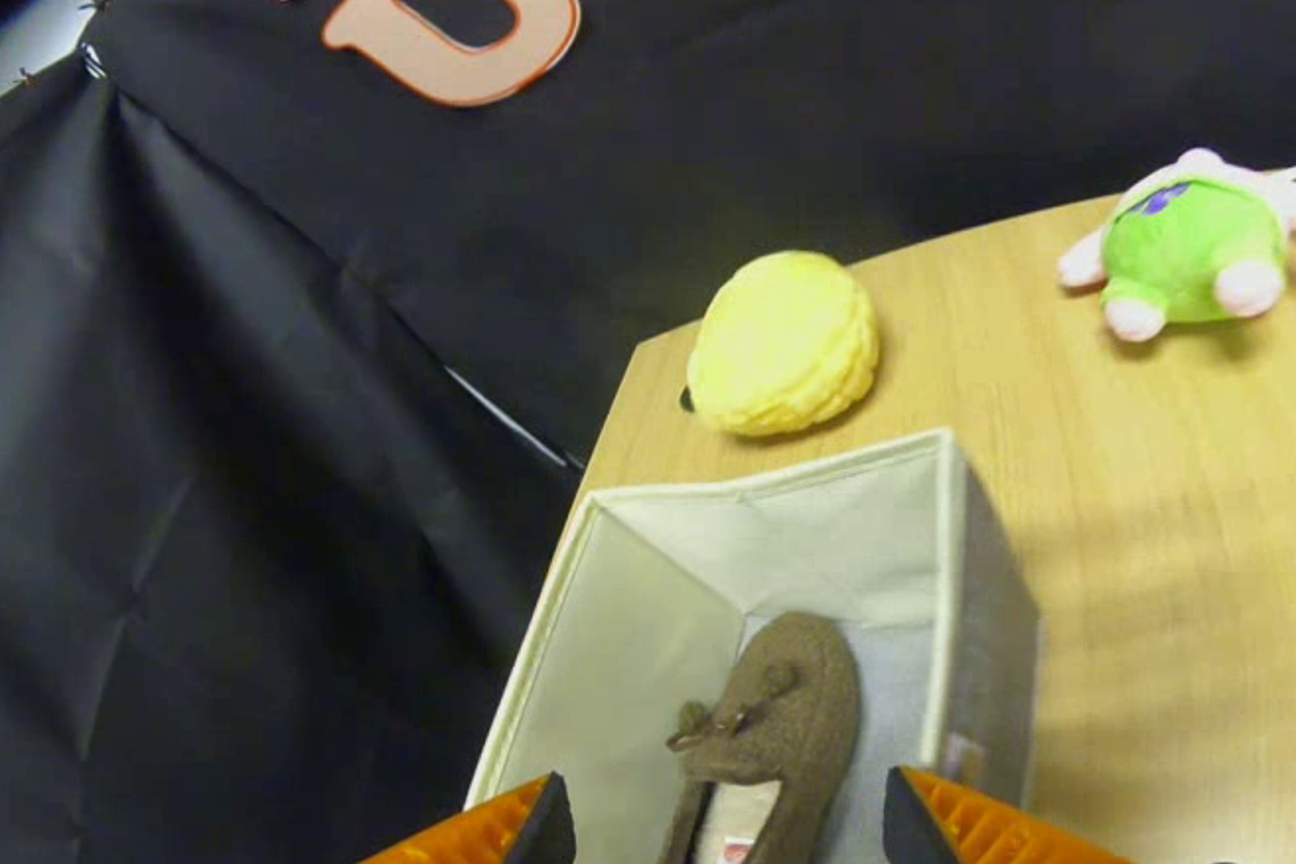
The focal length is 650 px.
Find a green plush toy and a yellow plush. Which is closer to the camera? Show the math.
Green plush toy: at (1190, 247), depth ≈ 26.5 cm
Yellow plush: at (784, 348), depth ≈ 44.4 cm
Comparison: 26.5 < 44.4
Closer to the camera: green plush toy
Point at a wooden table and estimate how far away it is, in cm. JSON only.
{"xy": [1218, 533], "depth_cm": 27.7}
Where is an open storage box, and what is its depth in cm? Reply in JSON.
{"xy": [648, 610], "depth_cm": 31.2}
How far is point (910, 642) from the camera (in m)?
0.326
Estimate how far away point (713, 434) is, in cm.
60.6
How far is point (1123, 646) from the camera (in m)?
0.282
